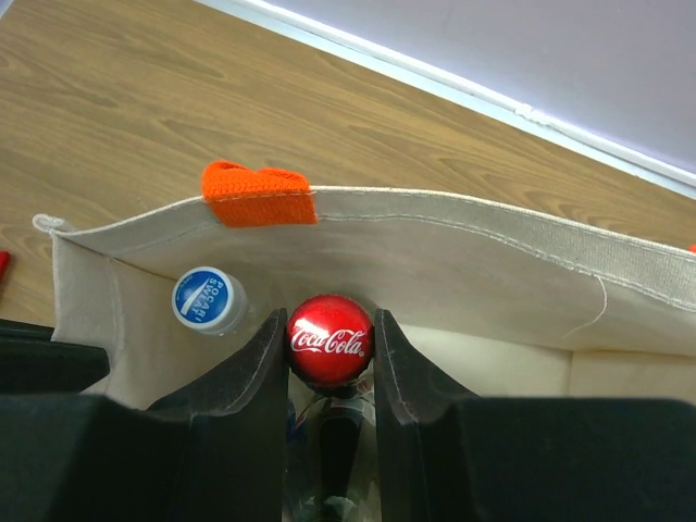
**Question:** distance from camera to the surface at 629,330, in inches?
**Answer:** 8.8 in

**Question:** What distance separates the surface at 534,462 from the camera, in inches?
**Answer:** 1.2 in

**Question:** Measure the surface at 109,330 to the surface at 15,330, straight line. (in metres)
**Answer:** 0.036 m

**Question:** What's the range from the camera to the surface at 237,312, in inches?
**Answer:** 7.8 in

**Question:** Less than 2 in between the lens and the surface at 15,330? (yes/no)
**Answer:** No

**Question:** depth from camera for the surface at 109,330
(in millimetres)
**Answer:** 172 mm

